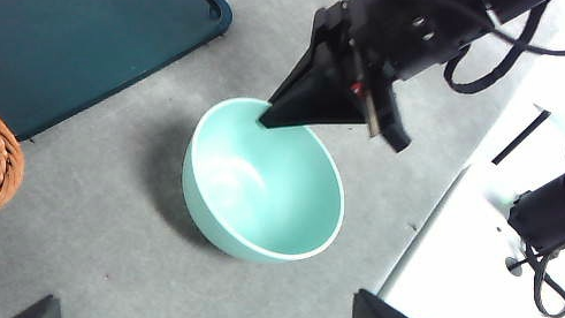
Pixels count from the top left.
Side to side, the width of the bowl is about 12 cm.
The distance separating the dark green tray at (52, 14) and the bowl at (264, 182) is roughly 22 cm.
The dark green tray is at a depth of 43 cm.
